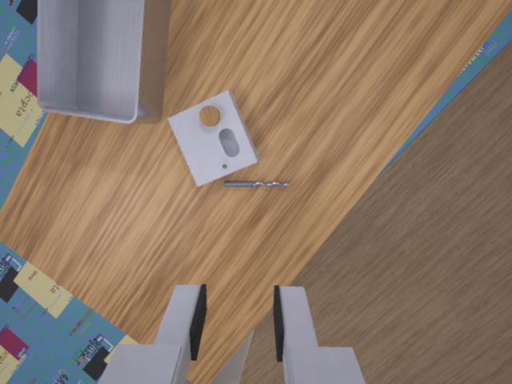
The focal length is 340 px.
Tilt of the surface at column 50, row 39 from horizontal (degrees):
90
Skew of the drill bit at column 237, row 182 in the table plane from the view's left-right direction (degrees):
1
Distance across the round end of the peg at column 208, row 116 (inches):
0.9
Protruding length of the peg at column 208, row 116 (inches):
0.3
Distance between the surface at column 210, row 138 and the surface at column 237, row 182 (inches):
2.4
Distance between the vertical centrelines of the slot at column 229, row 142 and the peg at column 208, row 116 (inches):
1.4
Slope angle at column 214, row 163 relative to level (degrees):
0
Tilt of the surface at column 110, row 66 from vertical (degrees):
90
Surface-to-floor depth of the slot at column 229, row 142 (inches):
0.5
